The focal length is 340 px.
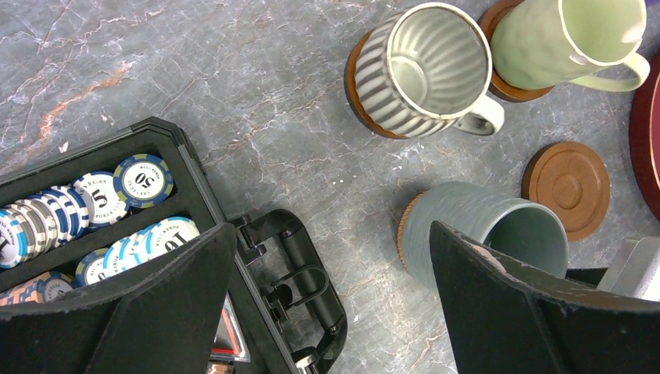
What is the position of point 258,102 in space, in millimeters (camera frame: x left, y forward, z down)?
(69, 302, -77)

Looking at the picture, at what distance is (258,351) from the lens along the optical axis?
0.255m

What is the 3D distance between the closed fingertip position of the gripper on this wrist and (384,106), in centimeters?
14.2

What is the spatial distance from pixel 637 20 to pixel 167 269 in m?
0.389

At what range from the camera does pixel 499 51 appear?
328 mm

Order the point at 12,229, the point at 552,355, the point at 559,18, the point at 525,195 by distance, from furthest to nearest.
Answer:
the point at 525,195 > the point at 559,18 > the point at 12,229 > the point at 552,355

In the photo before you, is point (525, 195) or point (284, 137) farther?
point (525, 195)

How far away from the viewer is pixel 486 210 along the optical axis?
24.2 cm

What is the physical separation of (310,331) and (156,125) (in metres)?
0.218

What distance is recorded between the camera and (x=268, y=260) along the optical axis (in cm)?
30.3

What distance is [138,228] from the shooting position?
237mm

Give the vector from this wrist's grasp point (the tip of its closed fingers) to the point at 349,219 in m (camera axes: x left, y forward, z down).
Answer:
(-0.016, 0.171, 0.011)

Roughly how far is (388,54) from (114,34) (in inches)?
8.92

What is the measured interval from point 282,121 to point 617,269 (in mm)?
255

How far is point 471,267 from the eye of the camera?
0.104 metres

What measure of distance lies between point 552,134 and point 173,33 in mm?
398

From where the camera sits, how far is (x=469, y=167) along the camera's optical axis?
35.0cm

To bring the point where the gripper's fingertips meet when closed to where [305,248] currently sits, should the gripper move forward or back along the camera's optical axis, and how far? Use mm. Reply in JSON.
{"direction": "forward", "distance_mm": 141}

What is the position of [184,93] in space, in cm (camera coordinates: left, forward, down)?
(13.0, 28.8, -8.1)

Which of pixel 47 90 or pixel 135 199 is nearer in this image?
pixel 135 199

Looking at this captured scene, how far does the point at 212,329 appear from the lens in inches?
4.74

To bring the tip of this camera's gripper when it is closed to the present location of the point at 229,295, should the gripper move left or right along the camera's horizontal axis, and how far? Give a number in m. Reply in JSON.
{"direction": "left", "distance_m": 0.078}

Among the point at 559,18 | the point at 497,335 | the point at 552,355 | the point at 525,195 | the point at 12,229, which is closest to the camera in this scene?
the point at 552,355

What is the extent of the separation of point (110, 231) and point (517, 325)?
0.247m

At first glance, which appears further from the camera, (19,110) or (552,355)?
(19,110)

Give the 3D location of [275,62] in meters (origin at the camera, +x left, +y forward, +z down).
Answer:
(0.055, 0.305, -0.114)

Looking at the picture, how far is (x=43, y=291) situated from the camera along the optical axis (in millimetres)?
210
